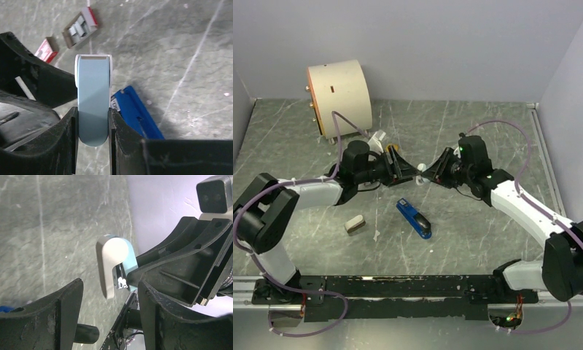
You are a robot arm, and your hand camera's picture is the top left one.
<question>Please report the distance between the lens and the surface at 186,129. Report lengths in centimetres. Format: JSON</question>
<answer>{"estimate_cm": 25.1}</answer>
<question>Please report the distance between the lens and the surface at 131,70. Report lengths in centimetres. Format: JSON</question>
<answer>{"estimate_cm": 28.9}</answer>
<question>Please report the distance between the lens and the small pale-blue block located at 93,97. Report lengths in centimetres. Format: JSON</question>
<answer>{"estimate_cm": 13.3}</answer>
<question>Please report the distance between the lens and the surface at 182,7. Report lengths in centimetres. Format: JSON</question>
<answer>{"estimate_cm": 22.6}</answer>
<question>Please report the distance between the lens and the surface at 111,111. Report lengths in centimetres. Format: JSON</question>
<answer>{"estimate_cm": 13.1}</answer>
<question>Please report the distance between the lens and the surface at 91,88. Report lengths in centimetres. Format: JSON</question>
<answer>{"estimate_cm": 13.3}</answer>
